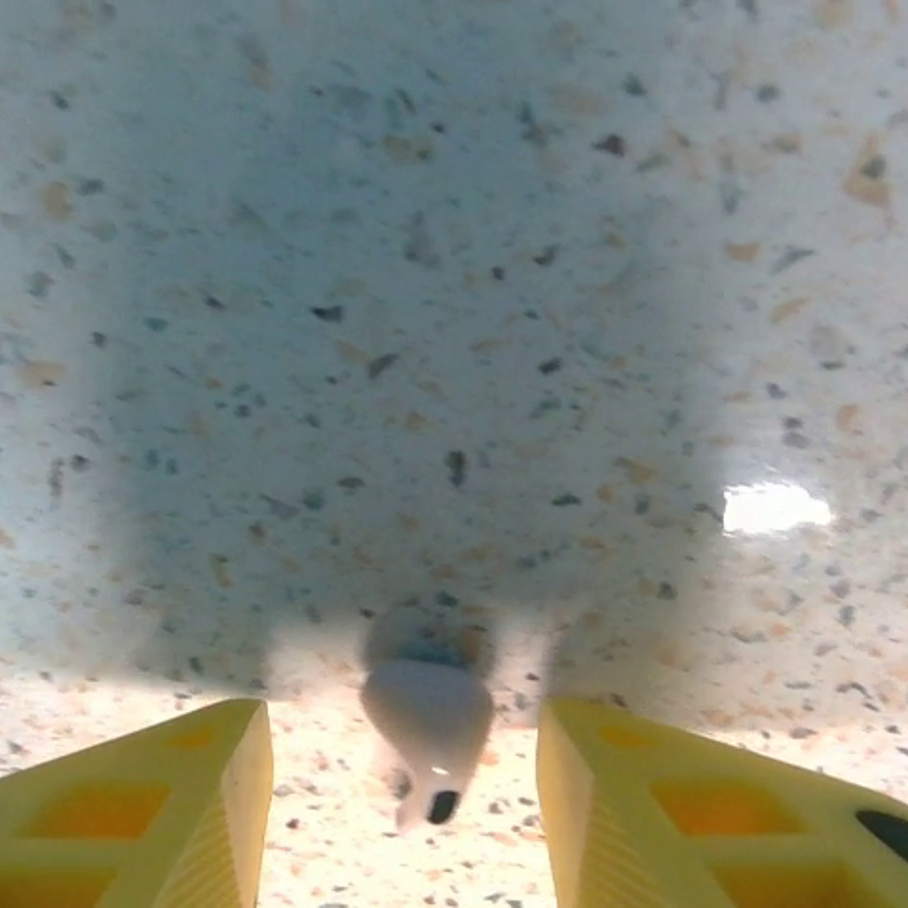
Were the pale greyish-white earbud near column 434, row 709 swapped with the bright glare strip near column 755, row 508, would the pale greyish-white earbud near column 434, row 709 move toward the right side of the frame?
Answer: yes
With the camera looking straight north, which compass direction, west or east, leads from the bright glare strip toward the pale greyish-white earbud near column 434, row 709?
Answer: west
